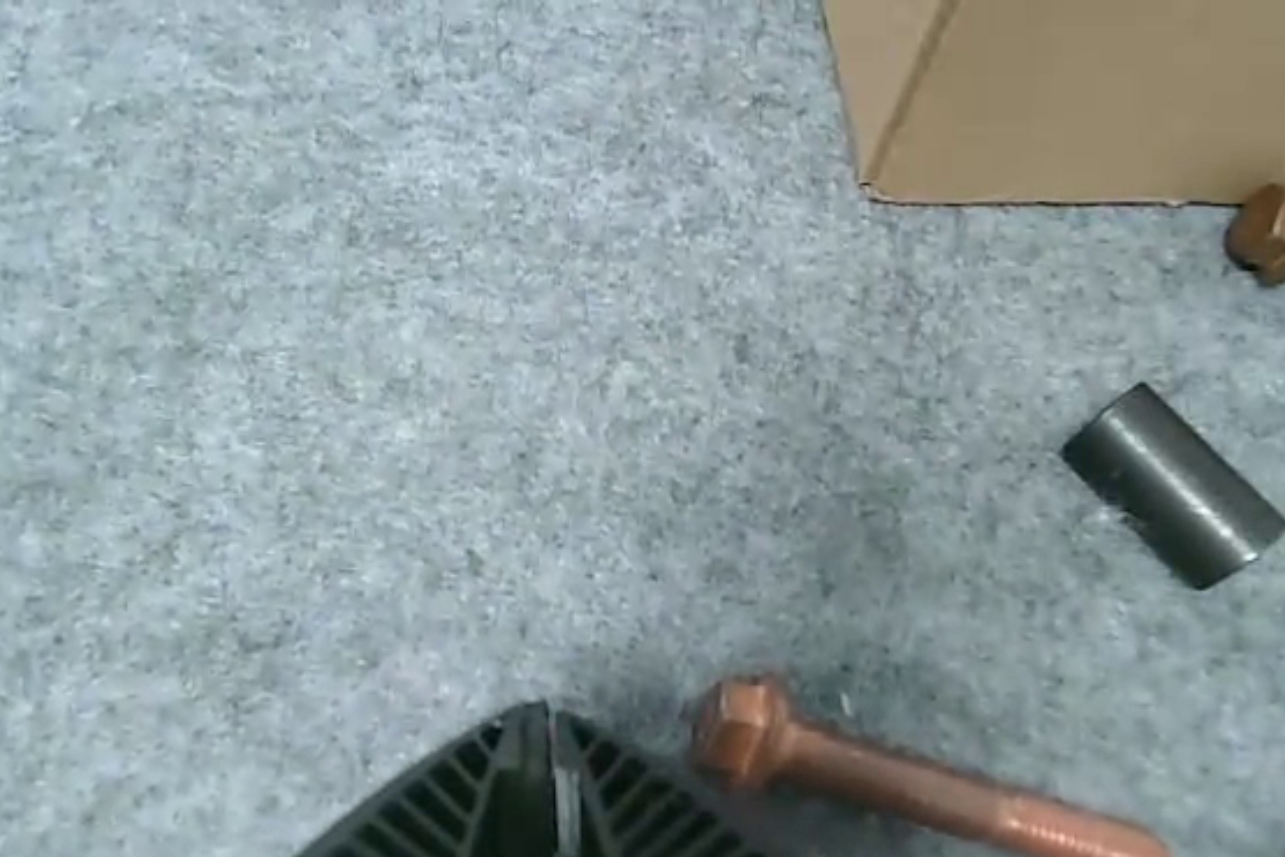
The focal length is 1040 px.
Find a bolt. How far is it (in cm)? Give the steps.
Pixel: (920, 795)
Edges: (699, 719), (1160, 839)
Span in the image = sqrt((1160 - 699)^2 + (839 - 719)^2) = 476 px
Actual span: about 7.4 cm
Depth = focal length * actual span / span in the image = 1040 * 7.4 / 476 = 16.2 cm
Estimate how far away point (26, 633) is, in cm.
16.0
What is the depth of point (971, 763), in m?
0.17
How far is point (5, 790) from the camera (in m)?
0.15
